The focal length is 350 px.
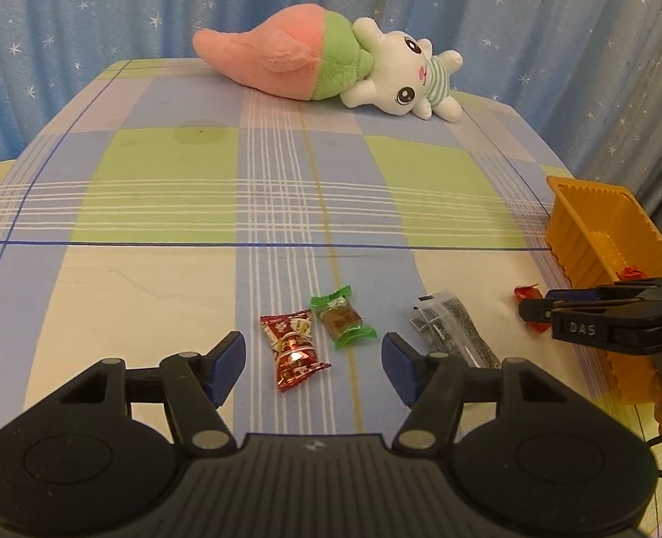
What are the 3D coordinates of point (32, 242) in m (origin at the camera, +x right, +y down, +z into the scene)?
(-0.262, -0.020, 0.229)

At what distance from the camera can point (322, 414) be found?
0.678 feet

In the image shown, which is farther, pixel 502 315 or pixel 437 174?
pixel 437 174

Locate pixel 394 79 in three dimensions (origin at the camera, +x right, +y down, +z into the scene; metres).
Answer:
(0.085, -0.245, 0.409)

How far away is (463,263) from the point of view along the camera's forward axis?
0.31m

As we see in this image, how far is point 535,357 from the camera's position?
0.848 feet

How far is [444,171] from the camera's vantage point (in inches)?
15.49

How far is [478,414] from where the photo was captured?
0.22 metres

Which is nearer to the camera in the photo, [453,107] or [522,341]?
[522,341]

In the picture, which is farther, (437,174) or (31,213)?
(437,174)

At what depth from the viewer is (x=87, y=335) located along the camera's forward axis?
200mm

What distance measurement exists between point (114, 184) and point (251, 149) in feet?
0.49

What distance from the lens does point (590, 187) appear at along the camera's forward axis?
13.07 inches

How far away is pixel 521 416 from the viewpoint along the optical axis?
0.06 metres

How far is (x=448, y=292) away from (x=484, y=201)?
16.5cm

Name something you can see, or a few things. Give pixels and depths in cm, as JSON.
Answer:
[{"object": "green-wrapped candy", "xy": [343, 318], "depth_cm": 23.7}, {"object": "red-and-white candy", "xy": [293, 349], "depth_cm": 21.6}, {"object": "dark snack", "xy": [454, 332], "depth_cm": 23.4}]

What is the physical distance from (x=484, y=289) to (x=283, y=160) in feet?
0.76

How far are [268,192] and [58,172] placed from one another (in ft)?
0.77
